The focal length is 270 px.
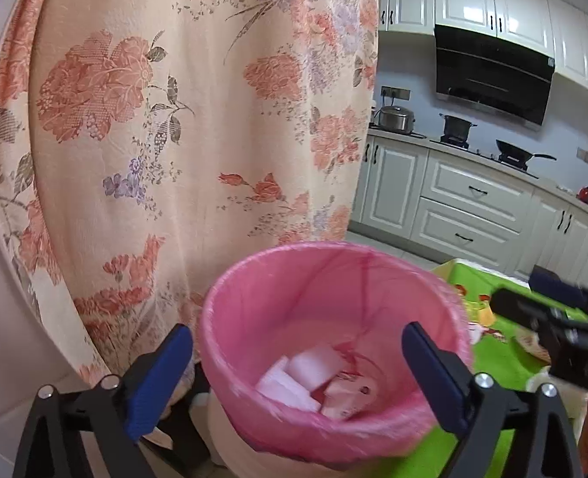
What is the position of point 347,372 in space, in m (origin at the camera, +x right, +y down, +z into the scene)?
(0.075, 0.186, 0.336)

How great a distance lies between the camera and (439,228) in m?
1.576

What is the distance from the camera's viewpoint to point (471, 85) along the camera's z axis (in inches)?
54.98

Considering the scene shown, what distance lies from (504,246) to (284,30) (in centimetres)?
174.1

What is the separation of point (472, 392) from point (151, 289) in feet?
0.886

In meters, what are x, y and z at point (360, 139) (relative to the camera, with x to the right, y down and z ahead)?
(0.155, -0.236, 0.585)

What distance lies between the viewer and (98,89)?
141mm

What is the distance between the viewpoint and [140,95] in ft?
0.576

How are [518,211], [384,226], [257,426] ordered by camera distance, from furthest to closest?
[384,226]
[518,211]
[257,426]

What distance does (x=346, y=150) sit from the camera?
1.851 ft

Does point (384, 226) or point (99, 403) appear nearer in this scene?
point (99, 403)

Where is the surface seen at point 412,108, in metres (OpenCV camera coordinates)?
(0.973, -1.093, 1.861)

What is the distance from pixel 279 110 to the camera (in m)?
0.318

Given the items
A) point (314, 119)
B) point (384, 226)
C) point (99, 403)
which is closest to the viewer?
point (99, 403)

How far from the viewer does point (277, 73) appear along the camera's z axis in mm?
293

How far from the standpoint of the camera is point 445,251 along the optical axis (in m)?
1.591

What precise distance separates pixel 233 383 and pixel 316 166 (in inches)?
16.07

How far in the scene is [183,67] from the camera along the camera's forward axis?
0.223 meters

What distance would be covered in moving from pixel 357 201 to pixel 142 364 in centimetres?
191.3

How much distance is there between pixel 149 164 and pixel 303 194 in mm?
241

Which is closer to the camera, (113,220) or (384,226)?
(113,220)

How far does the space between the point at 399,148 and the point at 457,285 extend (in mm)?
1422

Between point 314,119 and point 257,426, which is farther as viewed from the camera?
point 314,119
